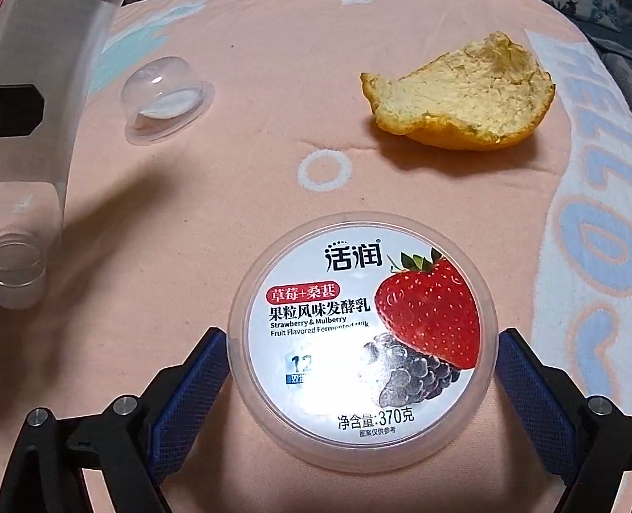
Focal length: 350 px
- Camera distance of the spot at (229, 204), in cm?
- 16.2 cm
- Tell me the distance from the viewpoint to the spot at (281, 24). (Unit: cm)
- 27.4 cm
- How far does the camera sit from the spot at (402, 471), in cm?
- 9.5 cm
- Please estimate how far the spot at (520, 26) lies from the spot at (402, 471). (Unit: cm)
- 37.8 cm
